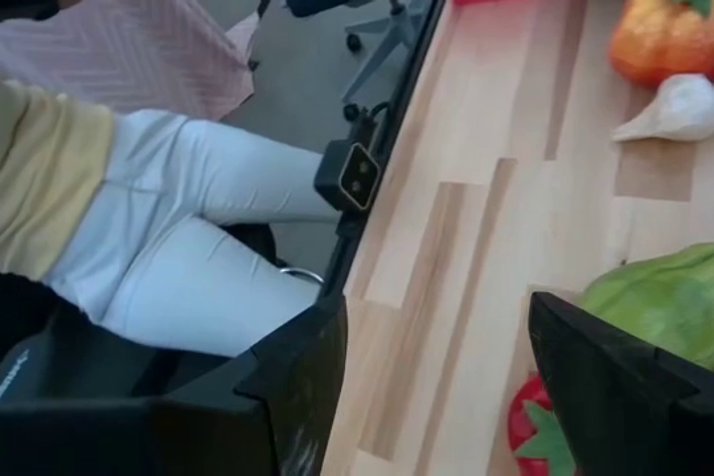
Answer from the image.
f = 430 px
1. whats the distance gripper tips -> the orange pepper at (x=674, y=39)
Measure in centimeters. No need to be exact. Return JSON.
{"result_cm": 28}
